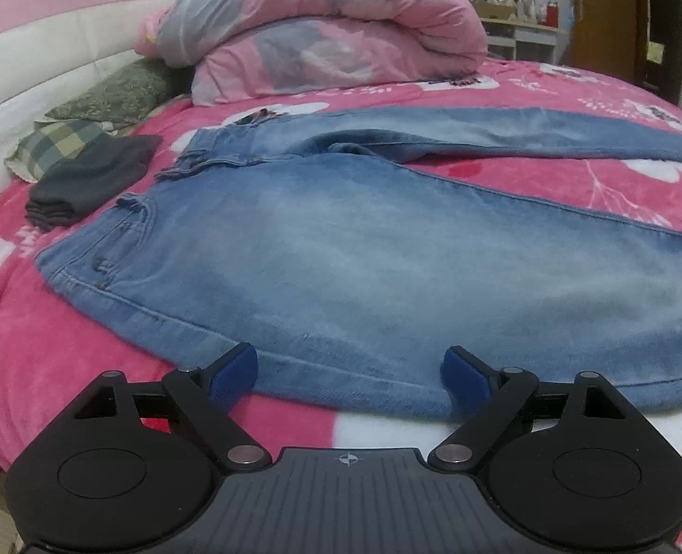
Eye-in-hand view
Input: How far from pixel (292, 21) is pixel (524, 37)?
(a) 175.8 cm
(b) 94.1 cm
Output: a
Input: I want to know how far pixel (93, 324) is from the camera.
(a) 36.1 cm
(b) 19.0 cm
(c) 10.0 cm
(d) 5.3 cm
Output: b
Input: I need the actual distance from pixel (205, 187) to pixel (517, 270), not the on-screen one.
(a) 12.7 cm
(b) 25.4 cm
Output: b
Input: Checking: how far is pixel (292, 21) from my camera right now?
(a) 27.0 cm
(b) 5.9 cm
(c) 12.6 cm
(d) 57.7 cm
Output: d
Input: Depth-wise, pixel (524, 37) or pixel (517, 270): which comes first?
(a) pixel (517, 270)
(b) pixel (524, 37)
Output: a
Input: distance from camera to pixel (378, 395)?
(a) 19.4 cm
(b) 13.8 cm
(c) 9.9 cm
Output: b
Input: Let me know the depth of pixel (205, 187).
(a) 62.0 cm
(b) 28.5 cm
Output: b
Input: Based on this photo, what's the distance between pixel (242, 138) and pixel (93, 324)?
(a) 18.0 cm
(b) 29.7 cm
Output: b
